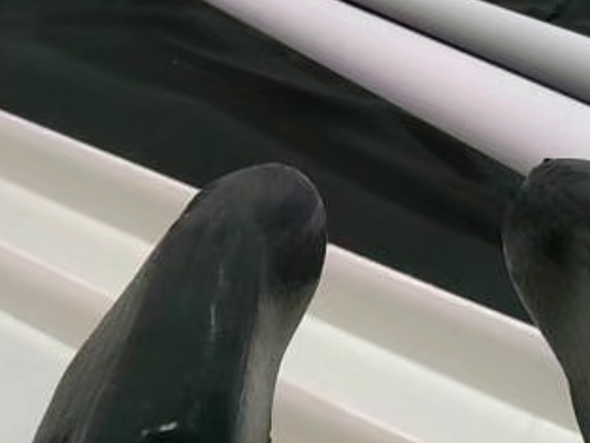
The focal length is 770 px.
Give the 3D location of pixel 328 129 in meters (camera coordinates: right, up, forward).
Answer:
(0.018, 0.049, 0.399)

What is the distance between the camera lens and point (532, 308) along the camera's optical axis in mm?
96

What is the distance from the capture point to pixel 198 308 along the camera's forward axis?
2.64 inches

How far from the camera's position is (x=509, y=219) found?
0.323 feet

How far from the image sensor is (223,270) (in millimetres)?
72

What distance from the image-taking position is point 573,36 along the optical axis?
0.390 metres

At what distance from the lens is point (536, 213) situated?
89 mm

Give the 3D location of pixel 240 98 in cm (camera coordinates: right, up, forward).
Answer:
(-3.0, 6.8, 41.9)

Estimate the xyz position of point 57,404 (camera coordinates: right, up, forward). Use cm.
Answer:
(-2.0, -1.5, 6.7)

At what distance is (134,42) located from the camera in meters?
0.468

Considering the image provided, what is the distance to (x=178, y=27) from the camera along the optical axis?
489mm

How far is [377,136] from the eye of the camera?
1.294ft
